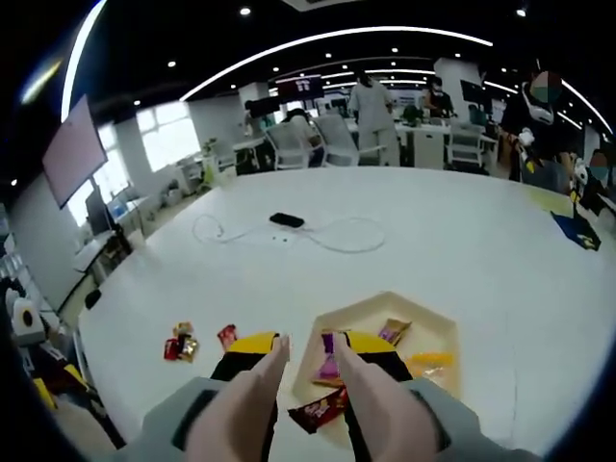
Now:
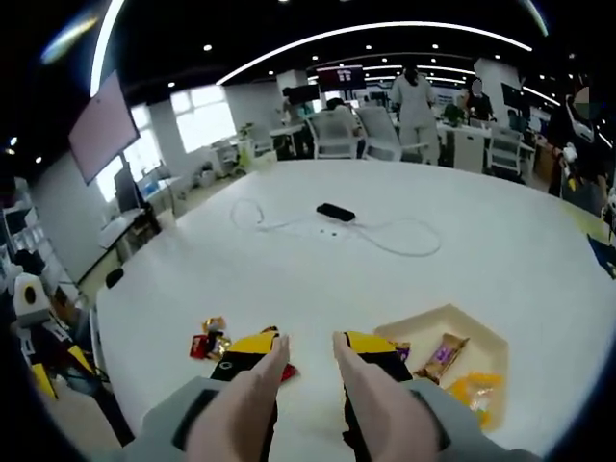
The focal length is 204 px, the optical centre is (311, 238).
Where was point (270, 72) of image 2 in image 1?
[233, 86]
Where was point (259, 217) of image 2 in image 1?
[219, 230]
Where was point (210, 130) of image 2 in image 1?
[175, 147]
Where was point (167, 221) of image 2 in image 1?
[138, 242]
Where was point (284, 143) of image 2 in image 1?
[246, 157]
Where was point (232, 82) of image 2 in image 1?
[195, 97]
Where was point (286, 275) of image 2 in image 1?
[242, 280]
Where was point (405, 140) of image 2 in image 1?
[364, 144]
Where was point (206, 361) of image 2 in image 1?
[178, 361]
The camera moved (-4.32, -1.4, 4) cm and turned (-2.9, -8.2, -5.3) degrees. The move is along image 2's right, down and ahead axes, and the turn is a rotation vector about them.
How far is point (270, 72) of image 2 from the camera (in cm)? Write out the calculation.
In image 1: (233, 86)
Lens distortion: too large to triangulate
Depth ≈ 458.6 cm
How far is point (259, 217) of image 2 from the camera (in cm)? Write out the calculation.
In image 1: (219, 230)
Lens distortion: too large to triangulate
Depth ≈ 59.8 cm
